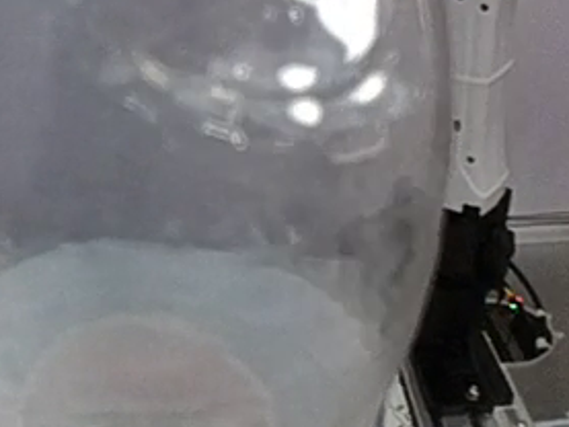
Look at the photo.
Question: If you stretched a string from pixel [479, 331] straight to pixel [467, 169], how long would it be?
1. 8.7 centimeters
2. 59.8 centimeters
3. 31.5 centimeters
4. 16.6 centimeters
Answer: 4. 16.6 centimeters

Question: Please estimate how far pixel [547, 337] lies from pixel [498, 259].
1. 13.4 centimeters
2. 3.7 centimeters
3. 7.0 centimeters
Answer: 1. 13.4 centimeters

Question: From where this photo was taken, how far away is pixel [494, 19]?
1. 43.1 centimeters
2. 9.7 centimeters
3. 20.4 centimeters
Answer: 1. 43.1 centimeters

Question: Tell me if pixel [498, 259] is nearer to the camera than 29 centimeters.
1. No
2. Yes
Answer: 1. No

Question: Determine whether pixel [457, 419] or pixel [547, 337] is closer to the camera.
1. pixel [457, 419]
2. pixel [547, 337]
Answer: 1. pixel [457, 419]

